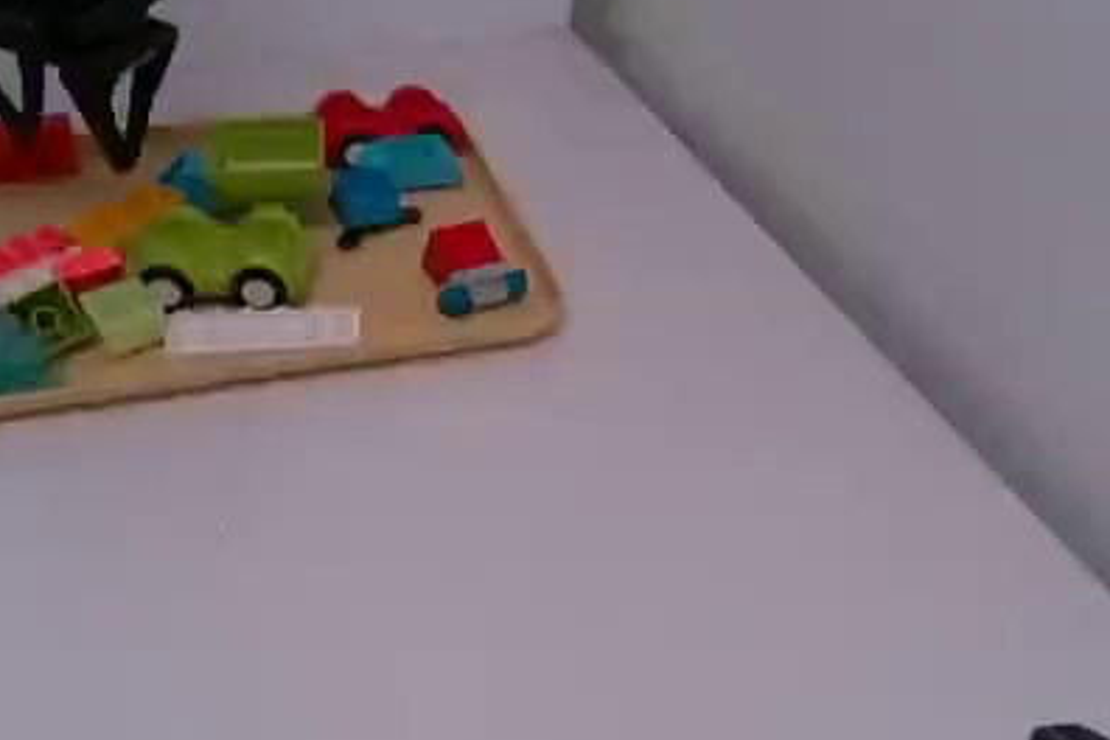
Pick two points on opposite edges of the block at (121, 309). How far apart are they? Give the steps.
True size ~ 3.7 cm
Endpoints: (108, 286), (145, 349)
Apparent size = sqrt((145 - 108)**2 + (349 - 286)**2) = 73 px
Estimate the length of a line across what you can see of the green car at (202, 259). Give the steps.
True size ~ 9.4 cm
Endpoints: (130, 262), (315, 256)
Apparent size = sqrt((315 - 130)**2 + (262 - 256)**2) = 185 px
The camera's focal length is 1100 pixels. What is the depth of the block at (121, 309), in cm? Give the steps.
Depth = focal length * true size / apparent size = 1100 * 3.7 / 73 = 55.8 cm
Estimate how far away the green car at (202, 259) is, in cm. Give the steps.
Depth = focal length * true size / apparent size = 1100 * 9.4 / 185 = 55.9 cm
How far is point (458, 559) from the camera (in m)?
0.454
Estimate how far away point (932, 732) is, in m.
0.398
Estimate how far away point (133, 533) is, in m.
0.456
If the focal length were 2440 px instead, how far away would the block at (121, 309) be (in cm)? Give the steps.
Depth = focal length * true size / apparent size = 2440 * 3.7 / 73 = 123.7 cm
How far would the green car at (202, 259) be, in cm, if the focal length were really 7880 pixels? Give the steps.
Depth = focal length * true size / apparent size = 7880 * 9.4 / 185 = 400.4 cm
